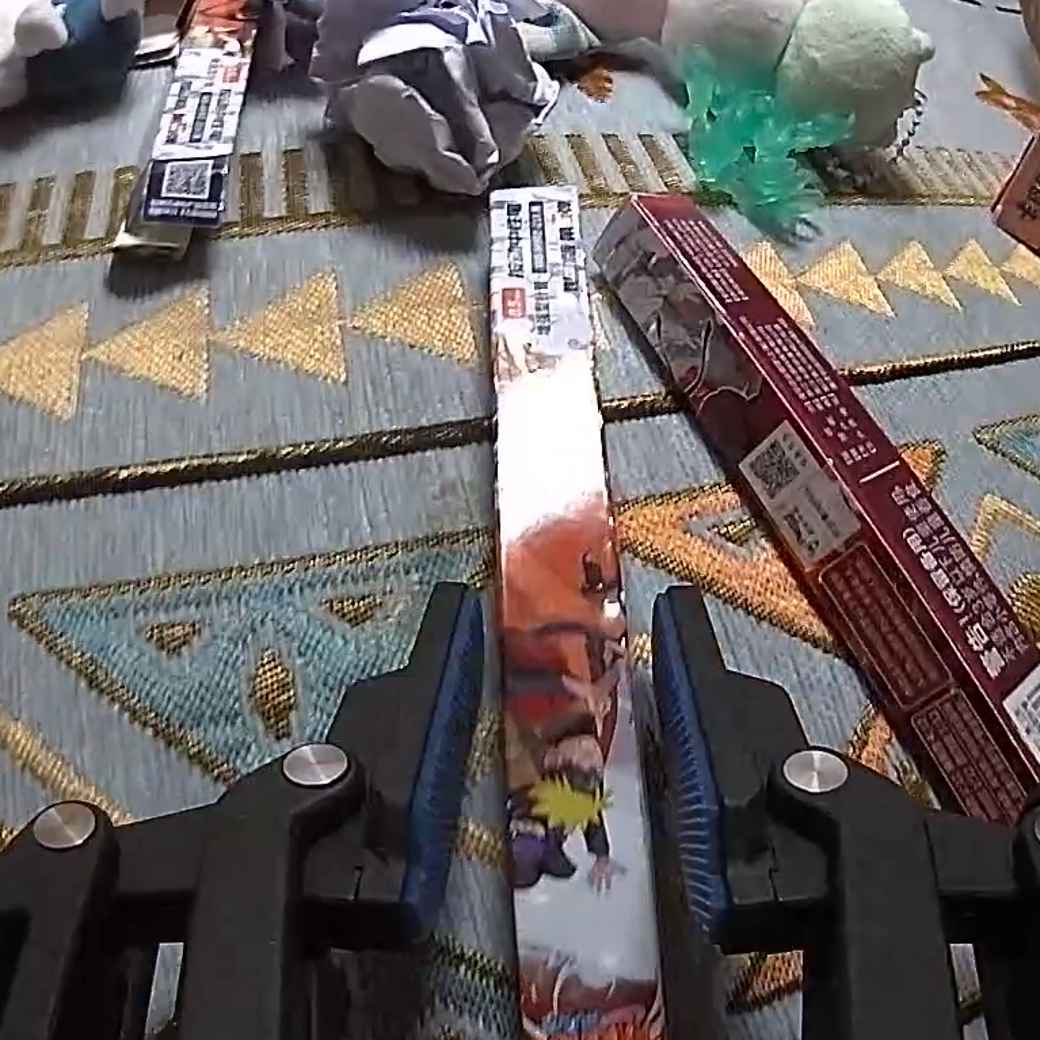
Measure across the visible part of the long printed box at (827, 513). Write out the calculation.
Real size ≈ 2.8 cm
Endpoints: (780, 544), (905, 462)
Size in pixels = √((905 - 780)² + (544 - 462)²) = 149 px
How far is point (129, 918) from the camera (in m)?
0.063
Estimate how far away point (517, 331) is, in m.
0.145
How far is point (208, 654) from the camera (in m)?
0.117
